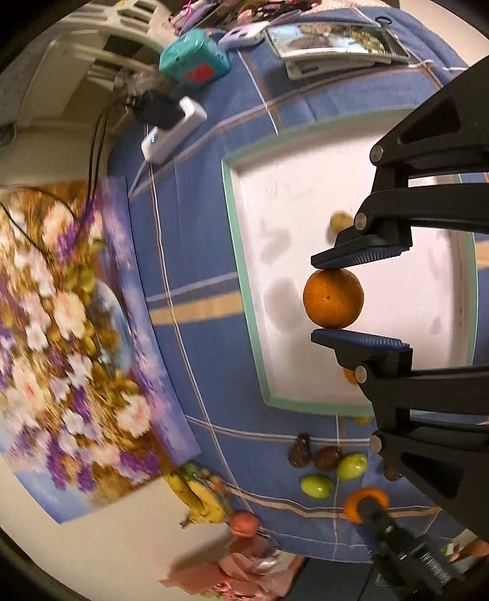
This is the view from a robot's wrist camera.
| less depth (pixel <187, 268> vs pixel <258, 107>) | pixel <258, 107> |
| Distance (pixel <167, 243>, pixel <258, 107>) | 0.232 m |
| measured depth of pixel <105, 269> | 0.322 m |
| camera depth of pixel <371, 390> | 0.070 m |
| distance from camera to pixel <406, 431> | 0.056 m |
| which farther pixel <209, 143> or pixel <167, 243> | pixel <167, 243> |
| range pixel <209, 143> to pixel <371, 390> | 0.321 m |
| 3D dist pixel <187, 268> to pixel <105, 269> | 0.158 m |
